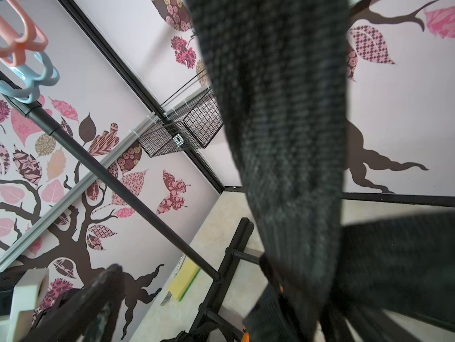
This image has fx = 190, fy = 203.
The horizontal offset in the image from the tool tip to the pink hook @ (20, 43) is 194 mm left.
The forward offset of the pink hook @ (20, 43) from the gripper's fingertips along the approach axis is 151 mm.
Looking through the wrist camera, the vertical separation between the gripper's forward line and the pink hook @ (20, 43) is 103 mm up.
